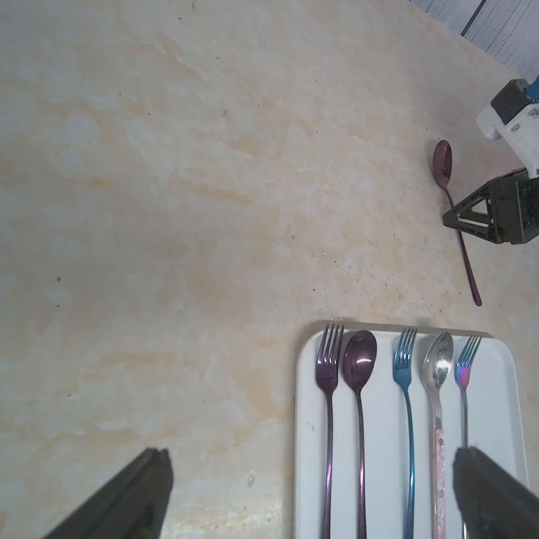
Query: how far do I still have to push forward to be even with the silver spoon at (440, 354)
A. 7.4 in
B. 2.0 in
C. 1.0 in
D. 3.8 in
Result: A. 7.4 in
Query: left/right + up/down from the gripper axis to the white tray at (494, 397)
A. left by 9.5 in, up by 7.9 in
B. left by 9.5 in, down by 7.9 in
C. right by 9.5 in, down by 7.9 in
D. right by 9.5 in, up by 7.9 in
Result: C. right by 9.5 in, down by 7.9 in
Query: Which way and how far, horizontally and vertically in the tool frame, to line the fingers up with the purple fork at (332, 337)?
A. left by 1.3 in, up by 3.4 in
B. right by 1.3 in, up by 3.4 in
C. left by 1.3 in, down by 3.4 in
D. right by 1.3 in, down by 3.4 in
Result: D. right by 1.3 in, down by 3.4 in
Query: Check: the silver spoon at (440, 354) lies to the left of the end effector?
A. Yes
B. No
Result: B. No
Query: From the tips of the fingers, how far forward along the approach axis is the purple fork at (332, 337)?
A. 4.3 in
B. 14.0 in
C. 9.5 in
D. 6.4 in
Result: D. 6.4 in
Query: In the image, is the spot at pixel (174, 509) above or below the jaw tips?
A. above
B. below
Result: B. below
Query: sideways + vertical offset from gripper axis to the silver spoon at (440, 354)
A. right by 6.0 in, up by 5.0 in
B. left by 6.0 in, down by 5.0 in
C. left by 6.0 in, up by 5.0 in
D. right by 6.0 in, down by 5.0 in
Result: D. right by 6.0 in, down by 5.0 in
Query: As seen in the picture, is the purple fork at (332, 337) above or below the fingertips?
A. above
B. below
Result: A. above
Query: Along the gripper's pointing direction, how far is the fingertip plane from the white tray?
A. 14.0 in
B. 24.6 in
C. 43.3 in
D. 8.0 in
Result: D. 8.0 in
